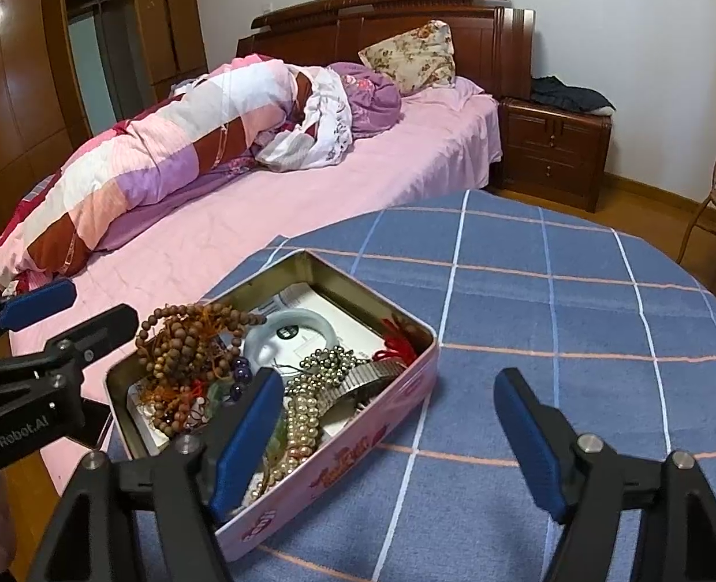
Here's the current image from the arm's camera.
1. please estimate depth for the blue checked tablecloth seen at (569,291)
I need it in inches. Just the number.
11
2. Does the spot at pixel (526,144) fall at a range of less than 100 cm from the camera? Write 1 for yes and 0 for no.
0
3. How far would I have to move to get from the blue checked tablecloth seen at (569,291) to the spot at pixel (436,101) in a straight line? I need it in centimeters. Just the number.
136
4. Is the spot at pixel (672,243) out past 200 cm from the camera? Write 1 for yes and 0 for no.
0
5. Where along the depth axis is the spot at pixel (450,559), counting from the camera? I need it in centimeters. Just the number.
15
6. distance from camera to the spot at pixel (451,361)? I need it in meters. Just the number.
0.25
